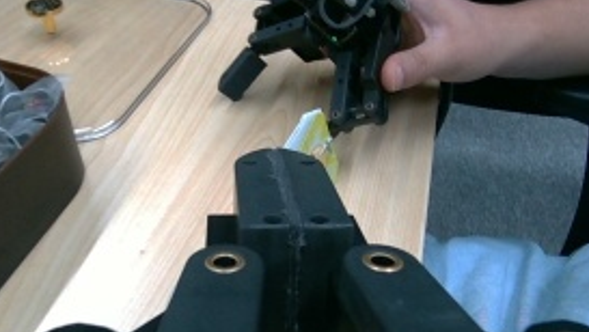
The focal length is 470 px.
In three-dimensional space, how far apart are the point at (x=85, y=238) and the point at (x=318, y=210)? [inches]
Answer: 8.7 in.
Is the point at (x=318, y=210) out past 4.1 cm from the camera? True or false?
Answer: True.
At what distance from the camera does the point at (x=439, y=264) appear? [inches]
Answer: 14.6 in.
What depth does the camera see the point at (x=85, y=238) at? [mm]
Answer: 270 mm.
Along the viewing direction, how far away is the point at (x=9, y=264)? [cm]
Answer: 24.0 cm.
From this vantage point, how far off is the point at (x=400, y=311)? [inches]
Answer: 2.6 in.
